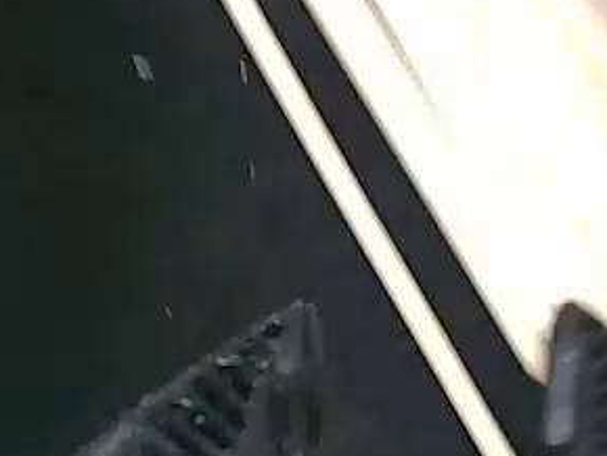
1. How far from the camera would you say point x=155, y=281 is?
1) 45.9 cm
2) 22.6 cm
2
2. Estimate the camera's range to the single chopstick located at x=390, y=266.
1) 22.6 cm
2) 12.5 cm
1
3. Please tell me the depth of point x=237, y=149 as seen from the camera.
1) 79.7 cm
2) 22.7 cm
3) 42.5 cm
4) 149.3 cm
2
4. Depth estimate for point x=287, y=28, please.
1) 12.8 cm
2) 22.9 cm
2
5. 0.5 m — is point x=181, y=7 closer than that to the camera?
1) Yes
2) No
1
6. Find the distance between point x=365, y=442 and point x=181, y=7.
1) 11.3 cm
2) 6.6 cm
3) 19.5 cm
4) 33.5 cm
1
